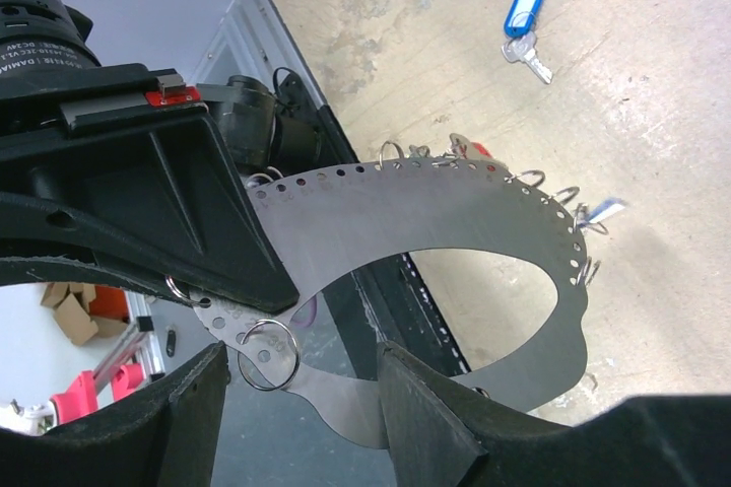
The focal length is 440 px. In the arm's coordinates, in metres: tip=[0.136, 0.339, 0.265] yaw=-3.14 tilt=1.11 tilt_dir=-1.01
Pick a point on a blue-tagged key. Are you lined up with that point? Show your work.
Blue-tagged key: at (523, 22)
Spot straight below the gripper: (553, 297)
Error right in the picture ≈ -0.013 m
Error up in the picture ≈ 0.211 m
Picture right, in the arm's axes = (cos(yaw), sin(yaw)) = (cos(-3.14), sin(-3.14)) = (-1.000, -0.002)
Picture up, in the arm's axes = (-sin(yaw), cos(yaw)) = (0.002, -1.000)
Move = error right * picture right + error up * picture up = -0.013 * (-1.000, -0.002) + 0.211 * (0.002, -1.000) = (0.013, -0.211) m
New position = tip + move = (0.136, 0.339) + (0.013, -0.211) = (0.149, 0.128) m
Distance to move = sqrt(0.013^2 + (-0.211)^2) = 0.211 m
Lined up (within 0.02 m)? 0.211 >= 0.02, so no
